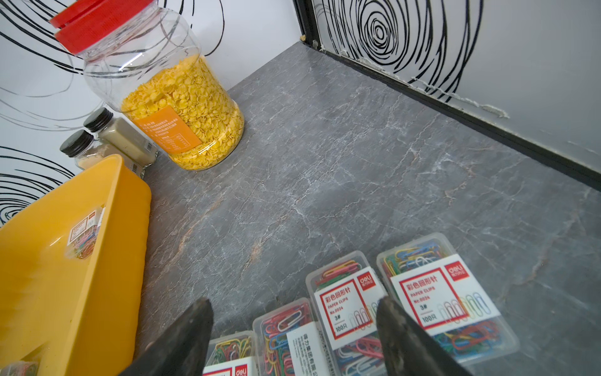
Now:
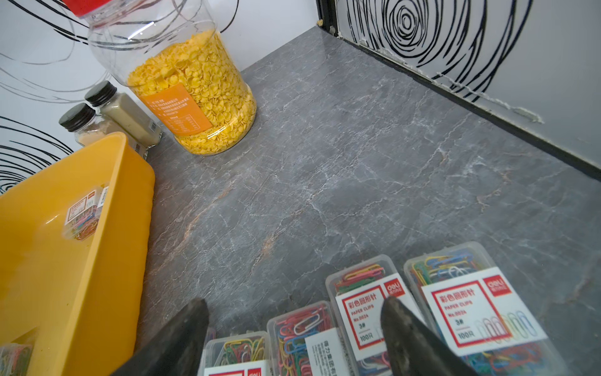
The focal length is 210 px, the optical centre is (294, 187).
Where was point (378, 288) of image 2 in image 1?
[352, 281]
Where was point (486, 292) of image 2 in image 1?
[447, 277]
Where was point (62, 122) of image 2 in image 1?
[63, 149]
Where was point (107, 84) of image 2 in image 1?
[104, 110]
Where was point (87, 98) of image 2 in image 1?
[86, 124]
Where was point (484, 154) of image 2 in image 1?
[451, 150]
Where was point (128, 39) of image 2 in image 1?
[122, 67]
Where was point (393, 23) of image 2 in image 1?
[368, 34]
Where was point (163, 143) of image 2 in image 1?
[159, 162]
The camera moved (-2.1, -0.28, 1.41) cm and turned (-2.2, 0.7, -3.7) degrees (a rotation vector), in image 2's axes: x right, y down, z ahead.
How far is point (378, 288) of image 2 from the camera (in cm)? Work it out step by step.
In image 1: (352, 281)
Lens distortion: small, but non-square pixels can throw off triangulation
Depth by eye ≈ 14.6 cm
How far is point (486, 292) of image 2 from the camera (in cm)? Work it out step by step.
In image 1: (447, 277)
Lens distortion: small, but non-square pixels can throw off triangulation
Depth by eye ≈ 12.7 cm
